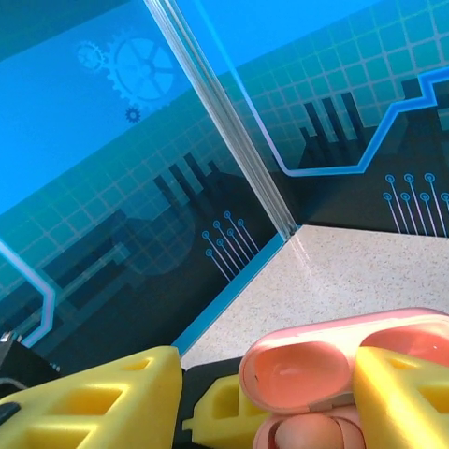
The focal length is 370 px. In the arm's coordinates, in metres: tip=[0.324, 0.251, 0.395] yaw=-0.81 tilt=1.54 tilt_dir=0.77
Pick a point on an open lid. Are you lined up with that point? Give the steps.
Open lid: pixel (354, 360)
Spot straight below the gripper: (275, 374)
Offset right in the picture ≈ 0.021 m
Offset up in the picture ≈ 0.000 m
Picture right, in the arm's axes = (cos(yaw), sin(yaw)) = (cos(-0.81), sin(-0.81)) = (0.689, -0.724)
Picture up, in the arm's axes = (-sin(yaw), cos(yaw)) = (0.724, 0.689)
Move = offset right · picture right + offset up · picture up = 0.021 · (0.689, -0.724) + 0.000 · (0.724, 0.689) = (0.014, -0.015) m
Target = tip + move = (0.324, 0.251) + (0.014, -0.015) = (0.338, 0.236) m
Length of the move = √(0.014² + (-0.015)²) = 0.021 m
Lined up (within 0.02 m)? 0.021 ≥ 0.02, so no
